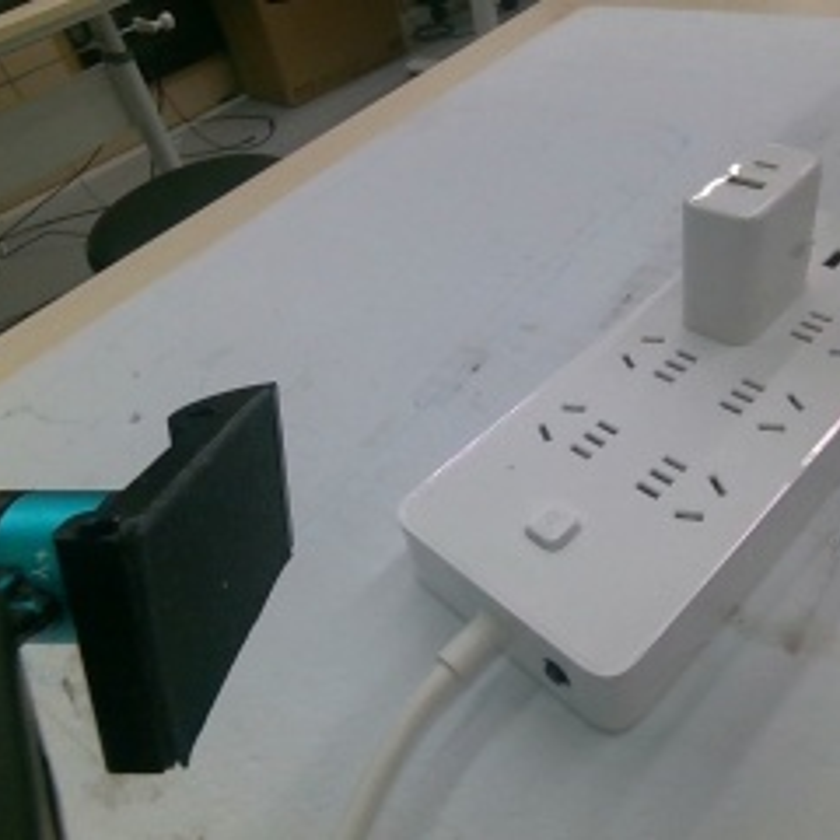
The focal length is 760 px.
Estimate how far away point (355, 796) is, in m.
0.19
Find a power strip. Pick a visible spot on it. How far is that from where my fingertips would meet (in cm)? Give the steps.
Where the fingertips would meet: at (565, 470), depth ≈ 11.4 cm
Power strip: at (607, 519), depth ≈ 21.2 cm
Forward = object depth - fingertip depth = 21.2 - 11.4 = 9.8 cm
Right of the fingertips ≈ 2.0 cm
Down from the fingertips ≈ 2.0 cm
Distance = sqrt(forward^2 + right^2 + down^2) = sqrt(9.8^2 + 2.0^2 + 2.0^2) = 10.2 cm
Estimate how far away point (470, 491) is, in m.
0.23
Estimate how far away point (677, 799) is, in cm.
18.4
